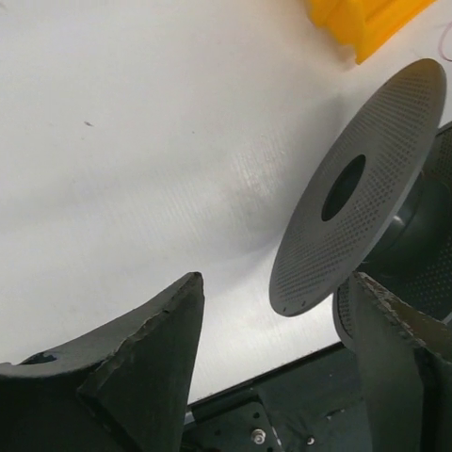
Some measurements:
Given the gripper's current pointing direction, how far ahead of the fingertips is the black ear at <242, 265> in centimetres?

I'd need a view that shows the black ear, and this one doesn't.

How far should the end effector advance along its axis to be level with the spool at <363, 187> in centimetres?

Around 9.9 cm

